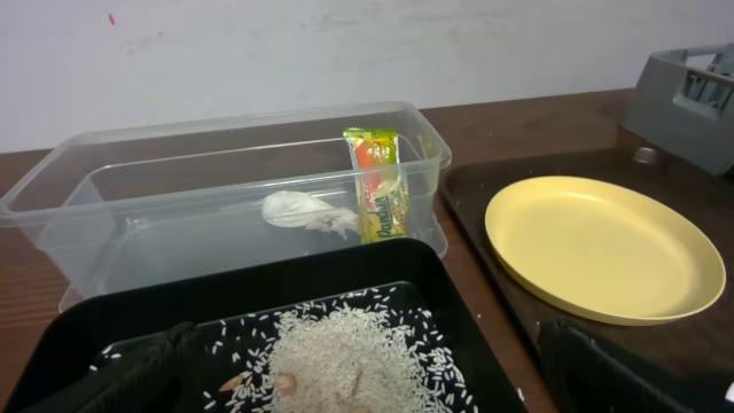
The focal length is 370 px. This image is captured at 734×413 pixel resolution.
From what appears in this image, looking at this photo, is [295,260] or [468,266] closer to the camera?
[295,260]

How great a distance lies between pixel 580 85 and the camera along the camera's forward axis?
64.9 cm

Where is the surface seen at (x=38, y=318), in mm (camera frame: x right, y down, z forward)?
(-263, 88, 292)

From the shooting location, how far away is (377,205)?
0.293 metres

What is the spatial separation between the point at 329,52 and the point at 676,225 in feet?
1.508

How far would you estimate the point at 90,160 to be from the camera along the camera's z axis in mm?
325

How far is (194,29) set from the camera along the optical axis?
48.8cm

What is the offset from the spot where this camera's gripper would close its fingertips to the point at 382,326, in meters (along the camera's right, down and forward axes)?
(0.010, 0.054, 0.178)

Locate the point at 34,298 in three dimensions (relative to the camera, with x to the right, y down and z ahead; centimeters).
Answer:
(-28.0, 7.7, 30.8)

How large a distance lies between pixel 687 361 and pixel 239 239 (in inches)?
12.70

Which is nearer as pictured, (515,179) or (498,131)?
(515,179)

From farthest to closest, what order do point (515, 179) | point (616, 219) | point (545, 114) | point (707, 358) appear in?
point (545, 114)
point (515, 179)
point (616, 219)
point (707, 358)

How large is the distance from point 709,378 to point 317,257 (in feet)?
0.883

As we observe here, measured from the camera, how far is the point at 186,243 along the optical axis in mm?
275

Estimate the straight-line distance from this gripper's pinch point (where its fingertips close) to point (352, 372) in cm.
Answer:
16.4

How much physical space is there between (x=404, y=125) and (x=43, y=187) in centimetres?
29.6

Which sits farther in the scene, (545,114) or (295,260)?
(545,114)

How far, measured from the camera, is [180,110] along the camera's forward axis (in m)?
0.541

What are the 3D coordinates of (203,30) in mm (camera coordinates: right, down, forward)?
(-221, -234, 490)

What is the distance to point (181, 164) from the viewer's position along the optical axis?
357 millimetres

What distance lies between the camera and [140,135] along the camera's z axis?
33.9 centimetres

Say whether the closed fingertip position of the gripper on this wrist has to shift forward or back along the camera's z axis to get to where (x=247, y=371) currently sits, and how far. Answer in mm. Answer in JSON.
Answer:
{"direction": "forward", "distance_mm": 151}

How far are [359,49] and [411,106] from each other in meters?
0.236

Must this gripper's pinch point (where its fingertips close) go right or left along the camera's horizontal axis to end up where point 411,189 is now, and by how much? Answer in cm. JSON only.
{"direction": "right", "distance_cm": 3.3}

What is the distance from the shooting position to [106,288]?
283 mm

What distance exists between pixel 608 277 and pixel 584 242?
43 mm

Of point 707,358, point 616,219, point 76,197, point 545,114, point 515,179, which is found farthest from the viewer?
point 545,114
